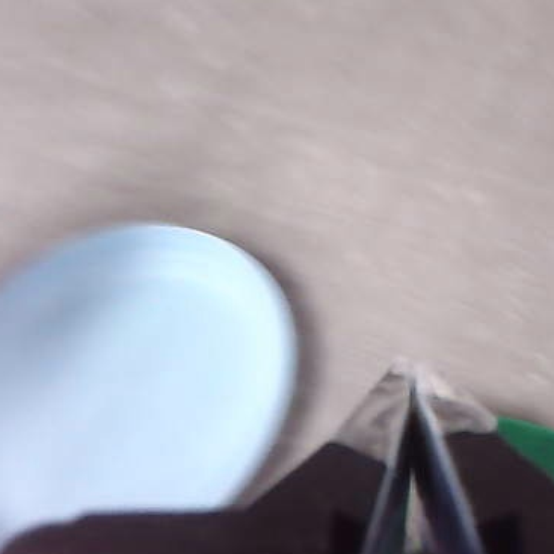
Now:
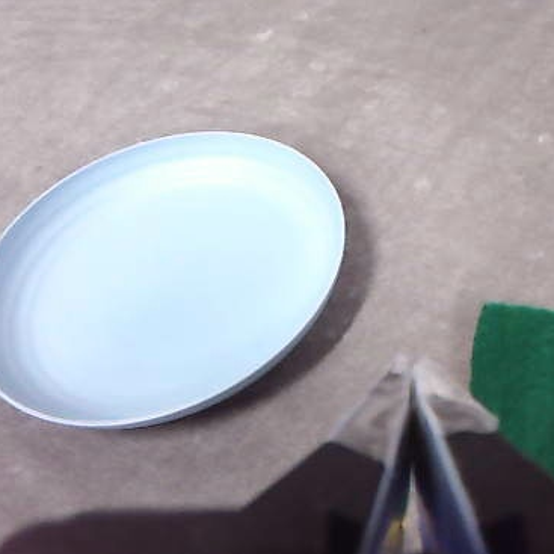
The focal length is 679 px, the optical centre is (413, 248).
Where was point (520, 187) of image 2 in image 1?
[457, 255]
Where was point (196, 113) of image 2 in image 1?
[117, 192]
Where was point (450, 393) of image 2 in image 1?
on the gripper
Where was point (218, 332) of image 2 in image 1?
[173, 456]
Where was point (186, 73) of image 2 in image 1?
[100, 142]
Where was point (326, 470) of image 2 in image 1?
on the gripper
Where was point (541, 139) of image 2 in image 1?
[472, 197]
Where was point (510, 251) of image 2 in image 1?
[454, 329]
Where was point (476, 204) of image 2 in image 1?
[416, 278]
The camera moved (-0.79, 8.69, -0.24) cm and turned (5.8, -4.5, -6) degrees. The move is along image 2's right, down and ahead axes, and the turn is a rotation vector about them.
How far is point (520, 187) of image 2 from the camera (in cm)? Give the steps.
Match in image 1: (457, 255)
Lens distortion: small
Corrected for the turn = (457, 255) rotated by (-5.8, 4.5, 6) degrees = (507, 332)
Parallax in y = 332 - 187 = 145 px
Pixels from centre = 332 - 248 = 84 px
Depth = (focal length * move down - pixels from centre * move ahead) / parallax = (679 * 8.69 - 84 * (-0.24)) / 145 = (5900.51 - (-20.16)) / 145 = 5920.67 / 145 = 40.8 cm
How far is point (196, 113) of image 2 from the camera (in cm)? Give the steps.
Match in image 1: (117, 192)
Lens distortion: small
Corrected for the turn = (117, 192) rotated by (-5.8, 4.5, 6) degrees = (183, 235)
Parallax in y = 235 - 113 = 122 px
Pixels from centre = 235 - 248 = -13 px
Depth = (focal length * move down - pixels from centre * move ahead) / parallax = (679 * 8.69 - (-13) * (-0.24)) / 122 = (5900.51 - 3.12) / 122 = 5897.39 / 122 = 48.3 cm
